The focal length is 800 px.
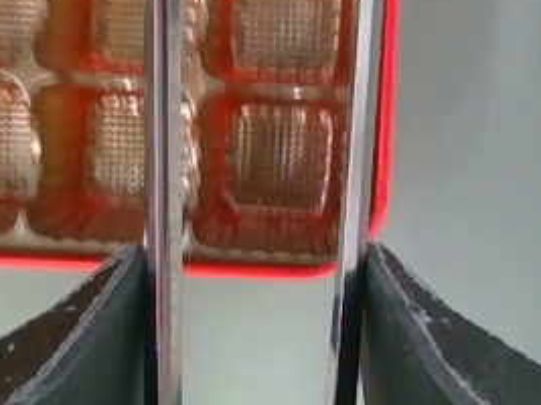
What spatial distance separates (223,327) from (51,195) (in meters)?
0.070

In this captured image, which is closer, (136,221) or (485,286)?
(136,221)

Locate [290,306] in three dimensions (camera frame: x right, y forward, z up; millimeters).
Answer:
(7, 258, -33)

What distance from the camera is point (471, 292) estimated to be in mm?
257

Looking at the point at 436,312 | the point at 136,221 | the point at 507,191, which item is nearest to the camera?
the point at 436,312

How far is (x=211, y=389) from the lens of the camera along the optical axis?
26.2cm

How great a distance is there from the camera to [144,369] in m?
0.134

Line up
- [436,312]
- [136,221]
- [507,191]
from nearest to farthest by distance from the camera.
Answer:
[436,312] < [136,221] < [507,191]

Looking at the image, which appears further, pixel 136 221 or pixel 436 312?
pixel 136 221

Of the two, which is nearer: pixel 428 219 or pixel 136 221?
pixel 136 221

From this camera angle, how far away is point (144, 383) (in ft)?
0.447

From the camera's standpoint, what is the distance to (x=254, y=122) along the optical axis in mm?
244

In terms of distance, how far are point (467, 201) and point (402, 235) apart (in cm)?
2.3

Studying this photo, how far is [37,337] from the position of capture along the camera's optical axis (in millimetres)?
98

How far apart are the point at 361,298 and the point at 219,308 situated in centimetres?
12.3

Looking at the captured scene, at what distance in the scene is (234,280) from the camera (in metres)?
0.258

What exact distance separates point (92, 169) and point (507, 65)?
134mm

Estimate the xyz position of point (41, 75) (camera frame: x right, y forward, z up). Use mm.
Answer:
(-68, 235, 38)

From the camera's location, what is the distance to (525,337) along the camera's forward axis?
0.849 feet

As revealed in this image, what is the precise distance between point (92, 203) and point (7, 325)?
0.054 meters

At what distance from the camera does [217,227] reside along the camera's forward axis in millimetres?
238

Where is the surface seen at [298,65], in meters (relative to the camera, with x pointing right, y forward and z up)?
(0.009, 0.242, 0.042)

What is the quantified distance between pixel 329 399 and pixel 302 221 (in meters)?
0.094
